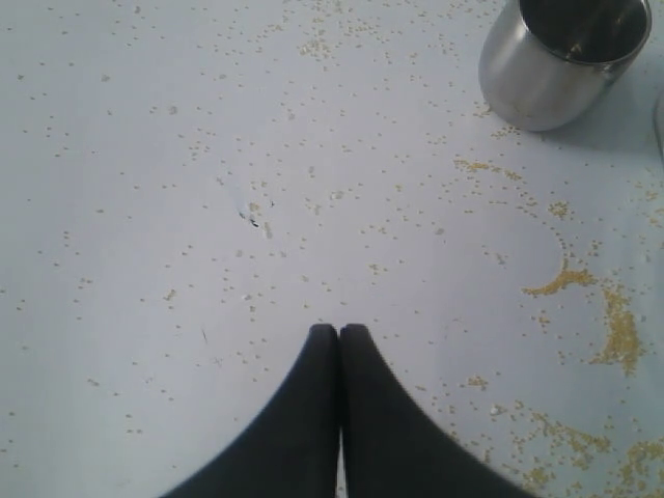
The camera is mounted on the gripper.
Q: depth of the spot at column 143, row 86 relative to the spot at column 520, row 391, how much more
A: 5.3 cm.
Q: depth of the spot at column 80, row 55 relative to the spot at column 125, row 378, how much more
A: 6.1 cm.
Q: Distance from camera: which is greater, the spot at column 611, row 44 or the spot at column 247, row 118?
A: The spot at column 247, row 118.
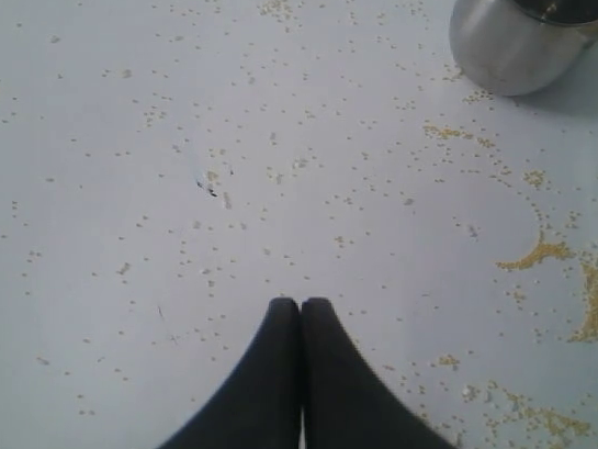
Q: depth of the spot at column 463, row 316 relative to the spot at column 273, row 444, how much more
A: 21.2 cm.
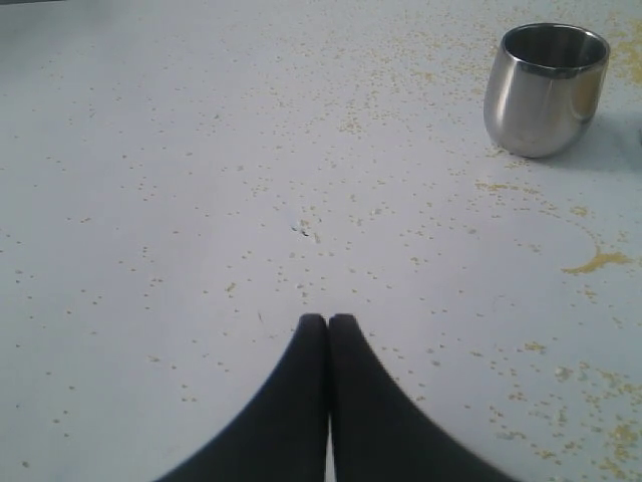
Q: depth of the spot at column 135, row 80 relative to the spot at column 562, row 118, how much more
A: 17.0 cm.
